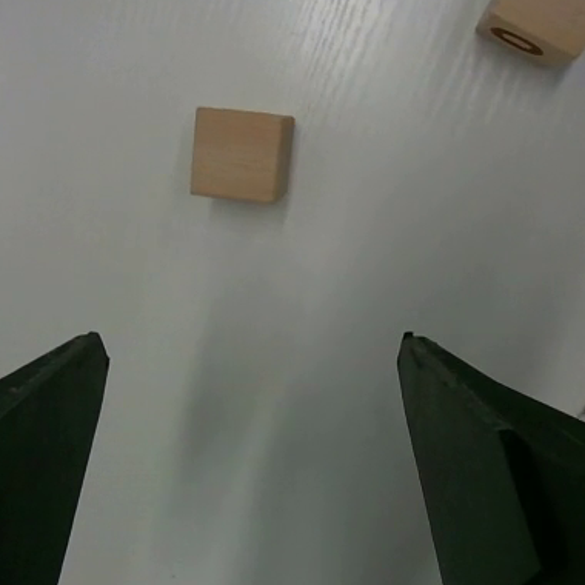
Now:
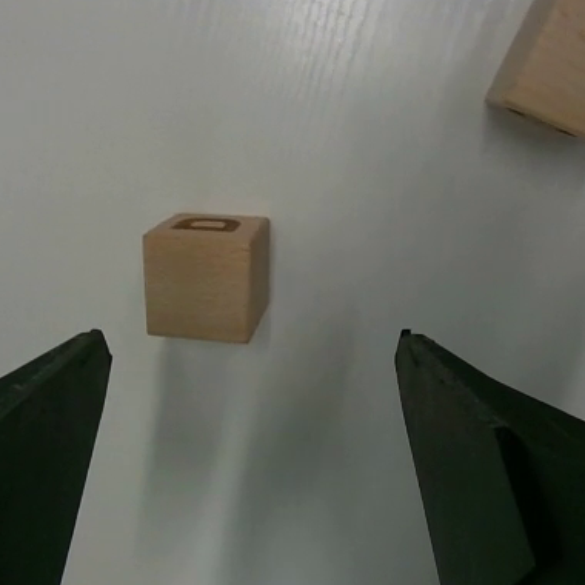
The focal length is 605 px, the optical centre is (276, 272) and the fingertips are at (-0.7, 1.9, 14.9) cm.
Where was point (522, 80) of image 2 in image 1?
out of view
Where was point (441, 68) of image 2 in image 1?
[442, 1]
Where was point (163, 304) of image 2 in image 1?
[207, 165]
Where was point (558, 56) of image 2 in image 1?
out of view
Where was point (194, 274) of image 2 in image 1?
[234, 142]
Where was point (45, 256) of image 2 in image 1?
[101, 142]
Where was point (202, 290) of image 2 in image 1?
[240, 156]
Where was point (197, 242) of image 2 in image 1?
[240, 116]
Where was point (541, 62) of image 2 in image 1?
out of view
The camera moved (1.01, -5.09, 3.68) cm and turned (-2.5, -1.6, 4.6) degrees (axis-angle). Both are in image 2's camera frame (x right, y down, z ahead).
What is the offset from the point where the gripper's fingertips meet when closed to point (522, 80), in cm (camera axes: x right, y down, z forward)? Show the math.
In image 1: out of view, so can't triangulate
Depth ~ 13.4 cm
Right of the camera = (x - centre x) * depth / focal length = (522 - 276) * 13.4 / 605 = 5.4 cm
Down from the camera = (y - centre y) * depth / focal length = (80 - 272) * 13.4 / 605 = -4.3 cm
Offset = (right, down, depth) - fingertips = (5.4, -4.3, 13.4) - (-0.7, 1.9, 14.9) = (6.1, -6.2, -1.5) cm
Between the fingers? no
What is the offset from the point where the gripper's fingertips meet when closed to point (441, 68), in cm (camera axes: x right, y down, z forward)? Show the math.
In image 1: (442, 1)
Lens distortion: small
Without the rotation = (442, 1) rotated by (2.5, 1.6, -4.6) degrees = (440, -47)
Shift in y = -47 - 68 = -115 px
Pixels from centre = -47 - 272 = -319 px
Depth = (focal length * move down - pixels from centre * move ahead) / shift = (605 * (-5.09) - (-319) * 3.68) / (-115) = (-3079.45 - (-1173.92)) / (-115) = -1905.53 / (-115) = 16.6 cm
Right of the camera = (x - centre x) * depth / focal length = (441 - 276) * 16.6 / 605 = 4.5 cm
Down from the camera = (y - centre y) * depth / focal length = (68 - 272) * 16.6 / 605 = -5.6 cm
Offset = (right, down, depth) - fingertips = (4.5, -5.6, 16.6) - (-0.7, 1.9, 14.9) = (5.2, -7.5, 1.7) cm
Between the fingers? no
